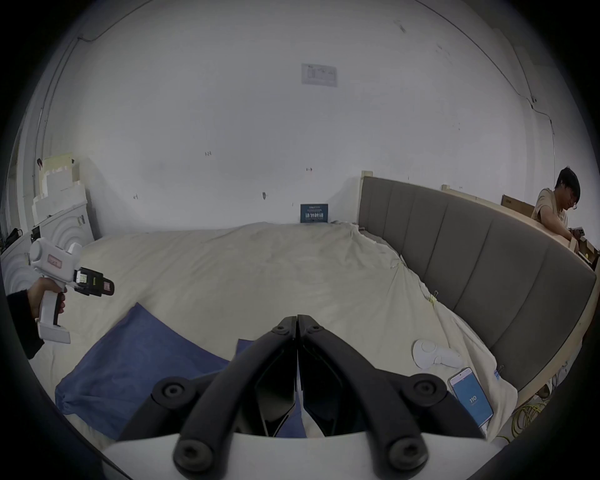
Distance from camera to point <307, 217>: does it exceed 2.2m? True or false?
False
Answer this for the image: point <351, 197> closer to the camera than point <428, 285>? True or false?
False
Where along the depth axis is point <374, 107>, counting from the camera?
0.886m
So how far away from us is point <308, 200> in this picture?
1.091m
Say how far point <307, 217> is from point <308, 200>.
0.109m
